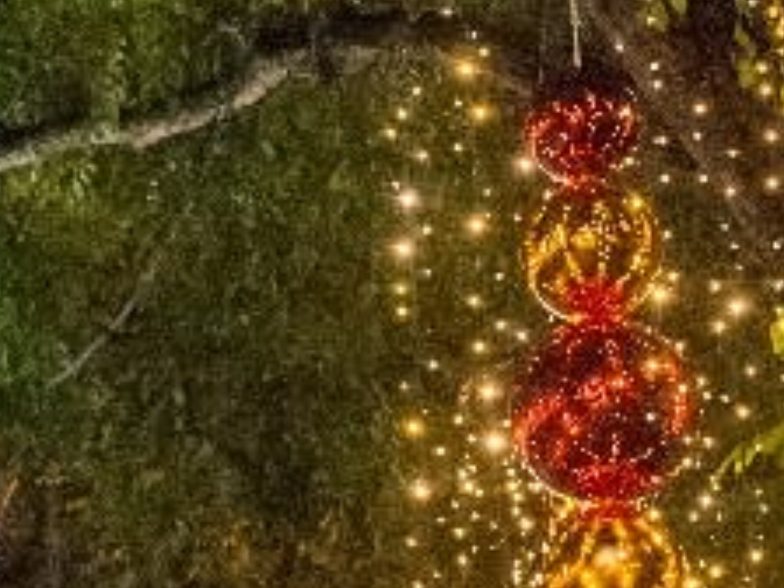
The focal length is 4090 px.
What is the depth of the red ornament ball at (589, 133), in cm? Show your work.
Edges: (579, 75), (579, 191)
Actual size: about 26.6 cm
Size in the image = 191 - 75 = 116 px
Distance from the camera = focal length * actual size / size in the image = 4090 * 26.6 / 116 = 937.9 cm
